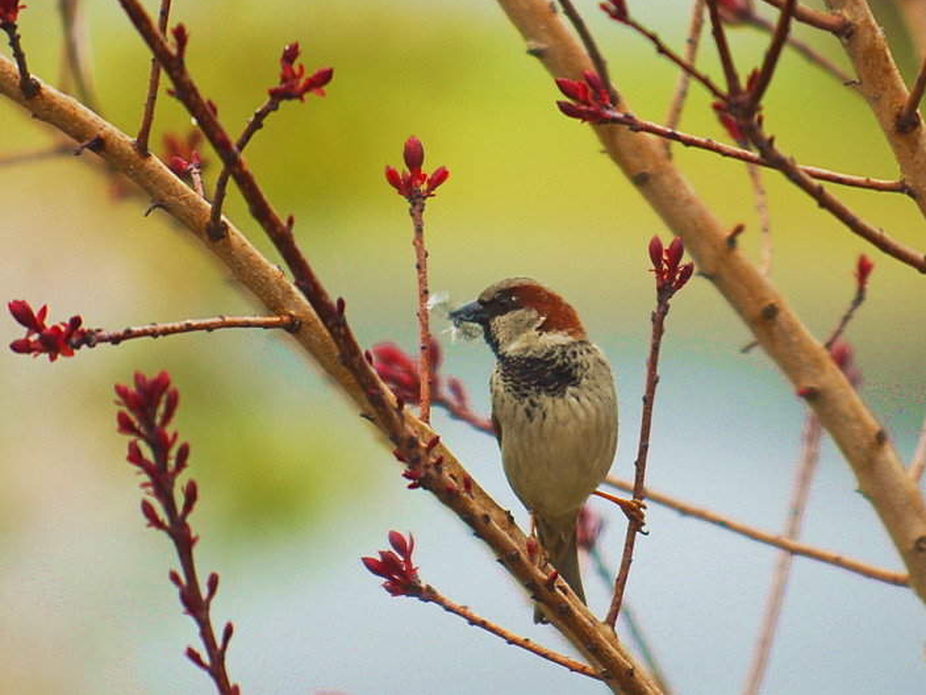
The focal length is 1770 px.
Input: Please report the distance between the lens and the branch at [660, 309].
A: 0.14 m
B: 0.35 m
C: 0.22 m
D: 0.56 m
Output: D
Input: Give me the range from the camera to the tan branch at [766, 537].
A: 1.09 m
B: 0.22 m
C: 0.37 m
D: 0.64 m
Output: D
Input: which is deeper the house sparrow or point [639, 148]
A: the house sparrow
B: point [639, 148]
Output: A
